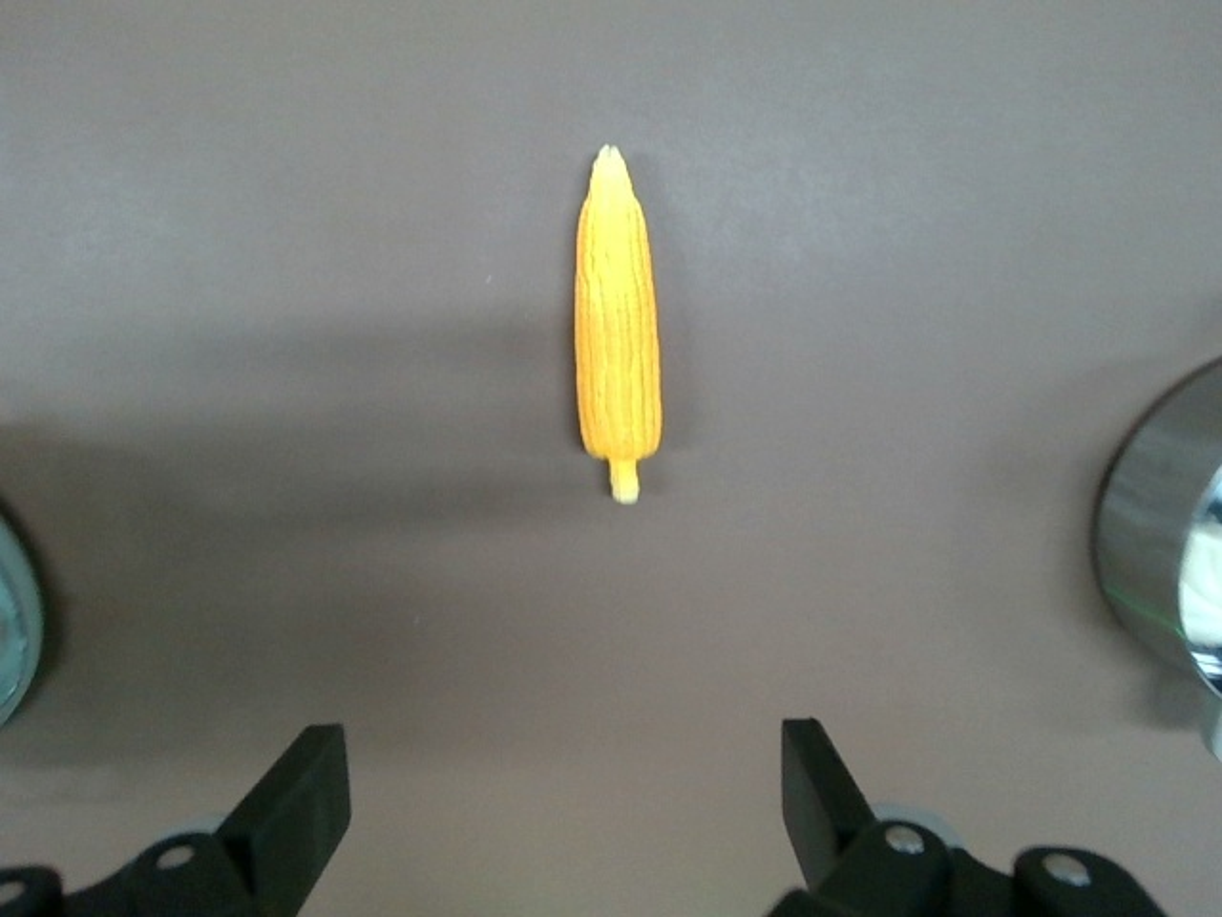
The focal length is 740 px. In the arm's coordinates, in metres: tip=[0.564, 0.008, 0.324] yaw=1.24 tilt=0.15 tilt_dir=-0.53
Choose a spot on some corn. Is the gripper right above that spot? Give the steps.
Corn: pixel (617, 310)
Spot straight below the gripper: (606, 439)
Gap right in the picture ≈ 0.008 m
Gap up in the picture ≈ 0.075 m
Picture right, in the arm's axes = (cos(yaw), sin(yaw)) = (cos(1.24), sin(1.24)) = (0.325, 0.946)
Picture up, in the arm's axes = (-sin(yaw), cos(yaw)) = (-0.946, 0.325)
Move = gap right × picture right + gap up × picture up = 0.008 × (0.325, 0.946) + 0.075 × (-0.946, 0.325) = (-0.068, 0.032) m
Target = tip + move = (0.564, 0.008) + (-0.068, 0.032) = (0.496, 0.040) m
Distance to move = √((-0.068)² + 0.032²) = 0.075 m
Lined up (within 0.02 m)? 0.075 ≥ 0.02, so no
